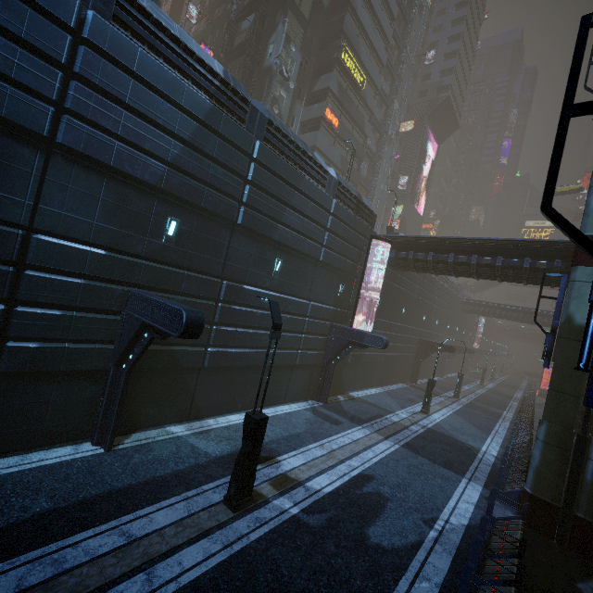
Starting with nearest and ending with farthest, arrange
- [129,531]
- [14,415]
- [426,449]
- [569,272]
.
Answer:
[129,531], [14,415], [426,449], [569,272]

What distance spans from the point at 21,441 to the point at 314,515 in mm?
8354

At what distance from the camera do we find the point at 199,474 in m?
8.95

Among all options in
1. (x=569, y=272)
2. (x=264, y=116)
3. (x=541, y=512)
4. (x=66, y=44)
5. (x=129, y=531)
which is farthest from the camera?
(x=569, y=272)

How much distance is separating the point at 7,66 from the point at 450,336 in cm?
4846

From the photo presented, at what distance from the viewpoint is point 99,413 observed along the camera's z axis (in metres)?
9.15

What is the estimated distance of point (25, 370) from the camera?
7.80m

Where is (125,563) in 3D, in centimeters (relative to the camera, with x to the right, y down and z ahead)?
(-333, 520, 577)

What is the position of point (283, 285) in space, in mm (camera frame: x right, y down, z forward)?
(-637, -543, 15102)

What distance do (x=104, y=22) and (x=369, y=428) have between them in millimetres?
18775

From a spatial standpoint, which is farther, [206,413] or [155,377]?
[206,413]

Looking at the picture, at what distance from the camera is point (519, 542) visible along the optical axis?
8.02m

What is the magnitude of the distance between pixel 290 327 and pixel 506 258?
13641mm

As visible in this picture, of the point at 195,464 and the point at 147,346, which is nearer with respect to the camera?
the point at 147,346

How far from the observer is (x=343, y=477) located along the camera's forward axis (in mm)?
10594

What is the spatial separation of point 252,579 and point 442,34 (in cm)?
7392

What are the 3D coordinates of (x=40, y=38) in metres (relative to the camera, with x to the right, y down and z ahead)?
(-6.08, -6.12, 7.03)

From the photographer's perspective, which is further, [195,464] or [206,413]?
[206,413]

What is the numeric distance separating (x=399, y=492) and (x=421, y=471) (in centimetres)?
255

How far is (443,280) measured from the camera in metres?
37.5

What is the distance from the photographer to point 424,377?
3741 centimetres

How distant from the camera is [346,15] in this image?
96.5ft

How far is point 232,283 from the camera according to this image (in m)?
12.4
